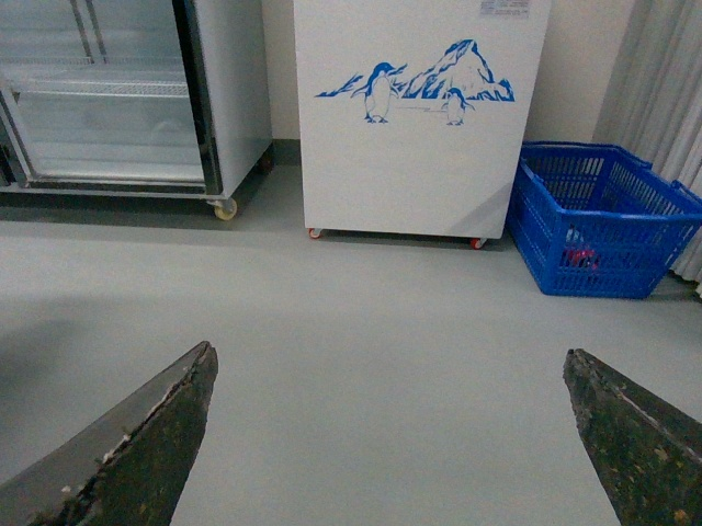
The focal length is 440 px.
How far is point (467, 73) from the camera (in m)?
0.915
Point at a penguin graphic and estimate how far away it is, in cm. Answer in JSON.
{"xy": [378, 88], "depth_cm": 94.9}
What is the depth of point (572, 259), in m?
0.913
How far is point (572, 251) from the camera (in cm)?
90.2
